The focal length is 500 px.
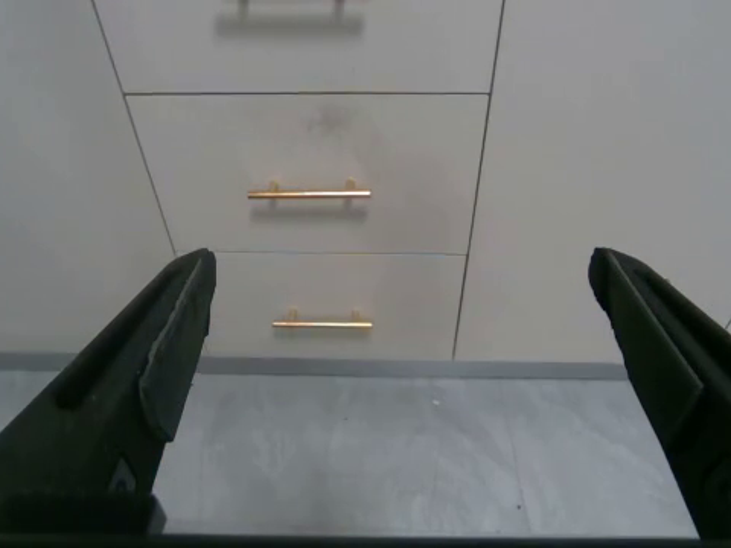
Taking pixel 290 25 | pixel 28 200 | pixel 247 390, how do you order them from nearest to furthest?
pixel 290 25, pixel 28 200, pixel 247 390

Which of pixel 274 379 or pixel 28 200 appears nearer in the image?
pixel 28 200

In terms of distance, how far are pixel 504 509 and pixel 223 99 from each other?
72.1 centimetres

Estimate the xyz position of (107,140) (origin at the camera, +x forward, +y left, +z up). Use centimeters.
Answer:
(62.0, 32.2, 16.7)

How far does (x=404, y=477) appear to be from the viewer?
2.674ft

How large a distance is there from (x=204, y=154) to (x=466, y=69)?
13.19 inches

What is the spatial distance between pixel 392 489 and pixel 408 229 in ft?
1.39

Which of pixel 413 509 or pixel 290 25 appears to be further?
pixel 413 509

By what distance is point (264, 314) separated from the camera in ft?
2.77

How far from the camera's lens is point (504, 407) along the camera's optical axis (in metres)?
0.87

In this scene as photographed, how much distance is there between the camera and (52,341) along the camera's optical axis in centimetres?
93.5

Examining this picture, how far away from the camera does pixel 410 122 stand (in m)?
0.60

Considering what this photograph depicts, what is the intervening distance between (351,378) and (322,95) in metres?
0.53

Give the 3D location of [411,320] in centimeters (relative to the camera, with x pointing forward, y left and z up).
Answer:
(84.2, -7.8, -7.8)

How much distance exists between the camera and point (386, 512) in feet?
2.58

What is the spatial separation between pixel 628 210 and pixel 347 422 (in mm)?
558

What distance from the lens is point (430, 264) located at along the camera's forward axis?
2.475ft

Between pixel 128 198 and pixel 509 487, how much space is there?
72.4cm

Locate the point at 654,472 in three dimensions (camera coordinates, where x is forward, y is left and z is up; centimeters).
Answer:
(80.4, -47.0, -32.4)

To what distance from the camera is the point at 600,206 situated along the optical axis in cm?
68.5

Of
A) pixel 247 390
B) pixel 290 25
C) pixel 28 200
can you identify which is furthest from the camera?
pixel 247 390

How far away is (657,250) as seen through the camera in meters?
0.74

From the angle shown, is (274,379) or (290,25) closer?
(290,25)
